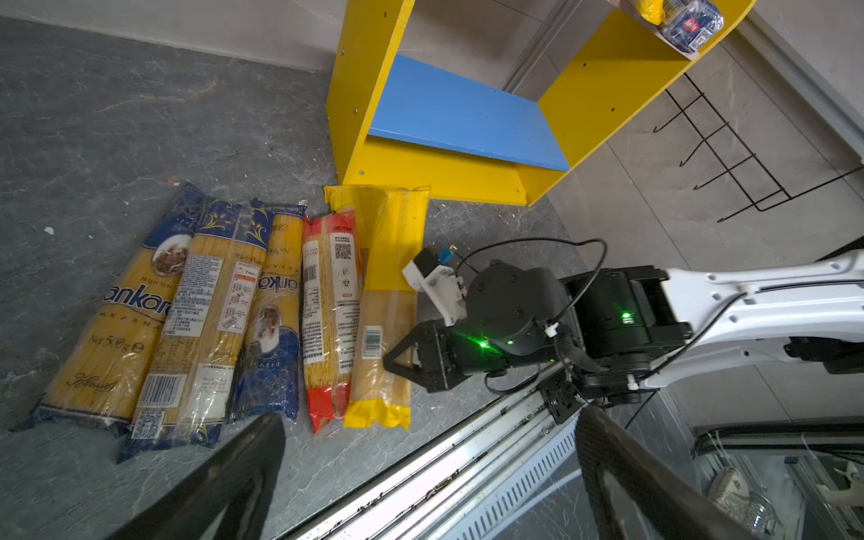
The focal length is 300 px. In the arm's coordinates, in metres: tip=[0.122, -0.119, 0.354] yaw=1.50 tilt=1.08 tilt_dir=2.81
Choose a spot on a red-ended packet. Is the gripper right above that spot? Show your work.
Red-ended packet: pixel (331, 257)
Spot straight below the gripper: (300, 449)
Error right in the picture ≈ -0.009 m (measured in the arm's xy plane; from this camera angle, the point appears right of the landing spot)
Error up in the picture ≈ 0.221 m
Picture right, in the arm's axes = (cos(yaw), sin(yaw)) = (cos(1.50), sin(1.50)) = (0.071, 0.997)
Picture up, in the arm's axes = (-sin(yaw), cos(yaw)) = (-0.997, 0.071)
Move = error right * picture right + error up * picture up = -0.009 * (0.071, 0.997) + 0.221 * (-0.997, 0.071) = (-0.221, 0.007) m
Goal = tip + move = (0.122, -0.119) + (-0.221, 0.007) = (-0.099, -0.112) m
Distance to move = sqrt((-0.221)^2 + 0.007^2) = 0.221 m
Lined up (within 0.02 m)? 0.221 >= 0.02, so no
